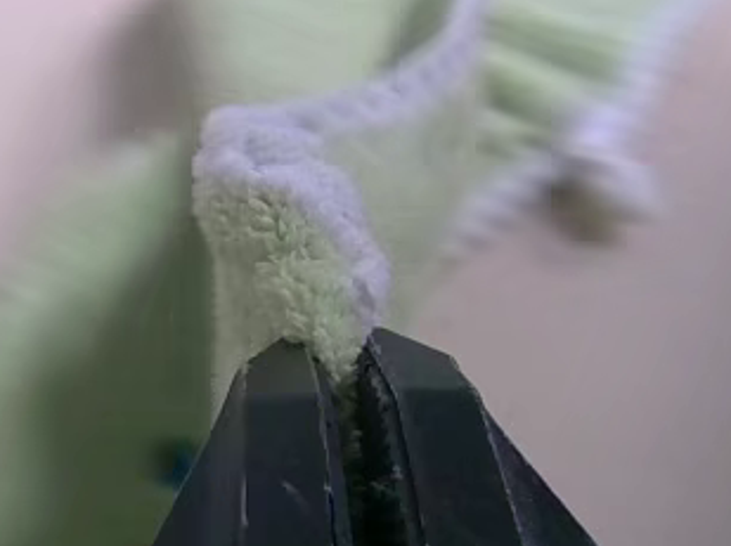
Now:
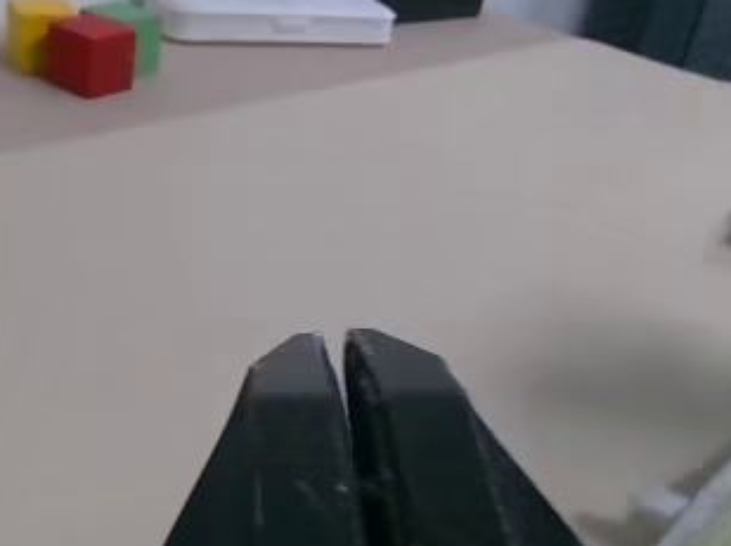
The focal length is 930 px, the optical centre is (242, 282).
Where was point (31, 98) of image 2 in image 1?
out of view
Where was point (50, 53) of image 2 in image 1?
out of view
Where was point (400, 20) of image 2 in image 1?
out of view
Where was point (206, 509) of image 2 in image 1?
on the gripper
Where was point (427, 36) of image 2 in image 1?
out of view
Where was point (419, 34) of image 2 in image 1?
out of view
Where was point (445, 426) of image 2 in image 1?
on the gripper
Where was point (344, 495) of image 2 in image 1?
on the gripper
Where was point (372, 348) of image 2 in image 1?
on the gripper
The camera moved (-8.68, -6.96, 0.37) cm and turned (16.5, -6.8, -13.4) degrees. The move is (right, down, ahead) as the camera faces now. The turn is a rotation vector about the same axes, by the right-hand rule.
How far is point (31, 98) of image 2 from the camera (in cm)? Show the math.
Same point in image 1: out of view, so can't triangulate
Estimated depth ≈ 57.2 cm
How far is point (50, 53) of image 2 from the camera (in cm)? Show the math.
Same point in image 1: out of view, so can't triangulate
Estimated depth ≈ 58.4 cm
